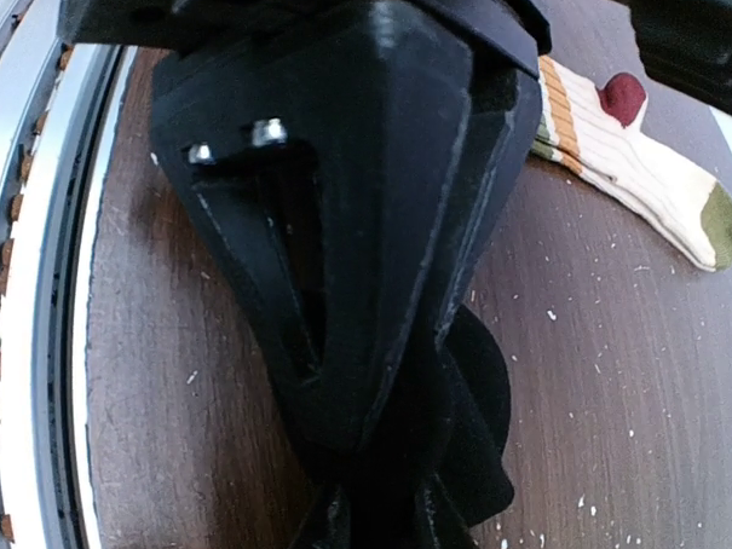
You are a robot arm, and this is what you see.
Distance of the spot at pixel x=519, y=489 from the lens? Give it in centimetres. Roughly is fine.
12cm
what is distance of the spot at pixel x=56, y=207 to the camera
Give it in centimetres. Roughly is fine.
9cm
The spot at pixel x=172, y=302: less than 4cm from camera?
No
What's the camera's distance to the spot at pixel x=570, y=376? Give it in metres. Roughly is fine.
0.14m
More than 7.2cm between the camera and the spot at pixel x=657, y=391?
Yes
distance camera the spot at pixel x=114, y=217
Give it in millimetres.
98mm
